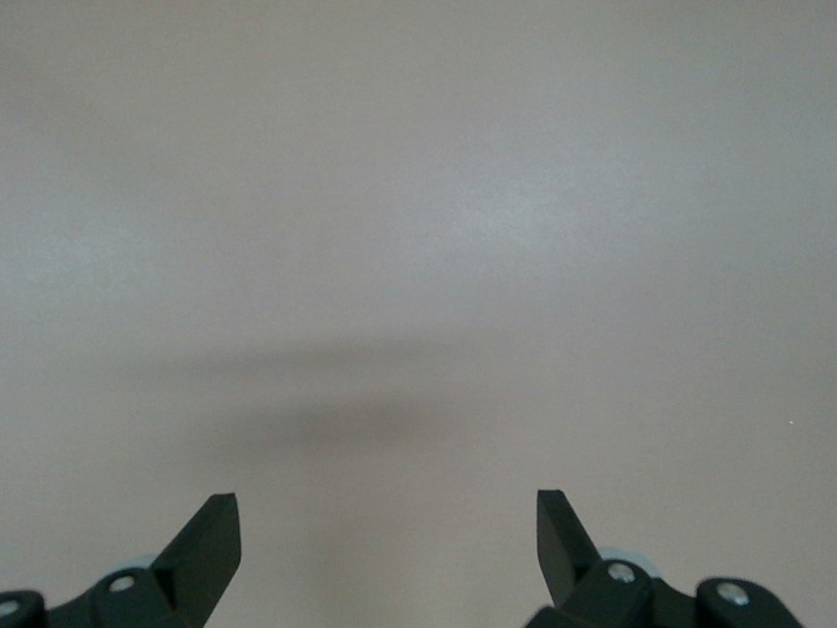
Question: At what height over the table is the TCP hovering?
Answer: 42.9 centimetres

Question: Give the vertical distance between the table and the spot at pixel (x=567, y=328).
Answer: 0.0 centimetres

